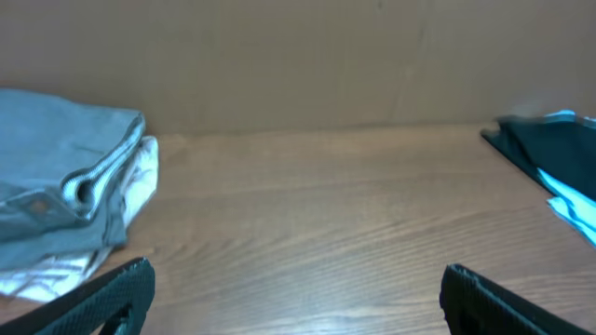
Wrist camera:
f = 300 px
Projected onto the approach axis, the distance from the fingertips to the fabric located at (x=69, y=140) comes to 0.298 m.
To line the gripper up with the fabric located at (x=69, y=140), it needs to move 0.302 m left.
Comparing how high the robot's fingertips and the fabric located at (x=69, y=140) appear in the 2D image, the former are lower.
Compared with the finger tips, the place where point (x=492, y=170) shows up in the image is higher.
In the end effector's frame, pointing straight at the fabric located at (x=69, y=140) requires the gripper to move down.
